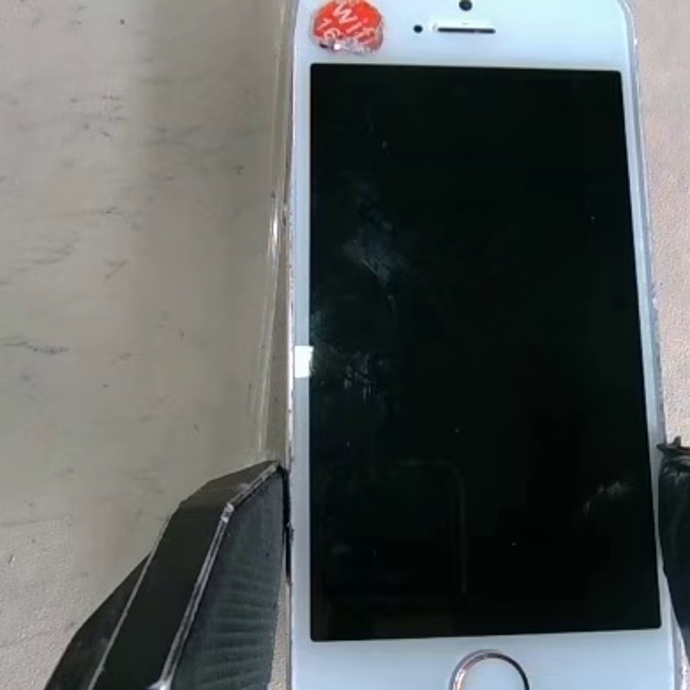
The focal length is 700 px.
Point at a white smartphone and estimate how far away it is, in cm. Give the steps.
Location: (480, 607)
Edges: (294, 378), (657, 377)
Span in the image = sqrt((657 - 294)^2 + (378 - 377)^2) = 363 px
Physical span: about 5.3 cm
Distance from the camera = focal length * physical span / span in the image = 700 * 5.3 / 363 = 10.2 cm
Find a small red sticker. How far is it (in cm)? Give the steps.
Location: (360, 27)
Edges: (313, 26), (382, 26)
Span in the image = 382 - 313 = 69 px
Physical span: about 1.1 cm
Distance from the camera = focal length * physical span / span in the image = 700 * 1.1 / 69 = 11.2 cm
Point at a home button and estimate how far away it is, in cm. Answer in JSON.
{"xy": [489, 680], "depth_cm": 9.3}
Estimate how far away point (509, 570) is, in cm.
9.5
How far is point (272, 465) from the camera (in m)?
0.099
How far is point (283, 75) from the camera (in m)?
0.116
